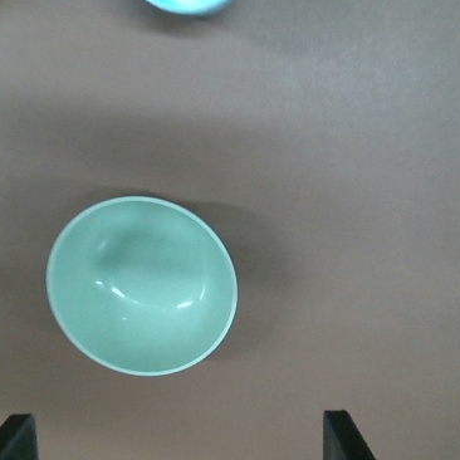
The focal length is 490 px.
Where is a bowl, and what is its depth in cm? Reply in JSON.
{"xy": [140, 273], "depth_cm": 39.0}
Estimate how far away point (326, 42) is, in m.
0.333
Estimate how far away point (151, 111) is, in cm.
35.6
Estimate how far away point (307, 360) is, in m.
0.402
